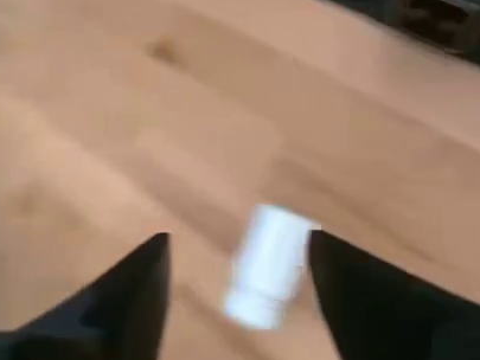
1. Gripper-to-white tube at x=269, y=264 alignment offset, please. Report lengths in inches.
right 1 inch; down 3 inches
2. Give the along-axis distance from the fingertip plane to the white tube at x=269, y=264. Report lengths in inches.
5 inches
